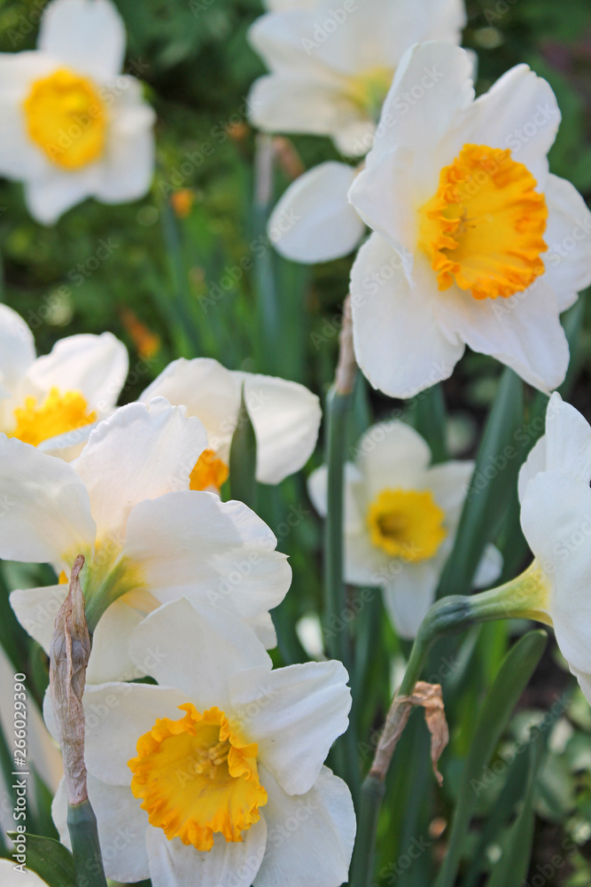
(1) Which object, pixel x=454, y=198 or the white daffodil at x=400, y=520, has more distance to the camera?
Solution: the white daffodil at x=400, y=520
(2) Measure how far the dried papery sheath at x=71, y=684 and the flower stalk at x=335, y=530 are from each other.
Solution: about 12.4 cm
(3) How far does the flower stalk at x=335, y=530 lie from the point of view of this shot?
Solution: about 35.9 cm
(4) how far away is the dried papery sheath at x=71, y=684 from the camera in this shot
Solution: about 25.2 cm
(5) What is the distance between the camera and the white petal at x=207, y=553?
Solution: about 27.6 cm
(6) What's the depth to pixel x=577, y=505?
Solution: about 26.5 cm
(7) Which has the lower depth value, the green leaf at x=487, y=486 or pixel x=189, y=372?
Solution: pixel x=189, y=372
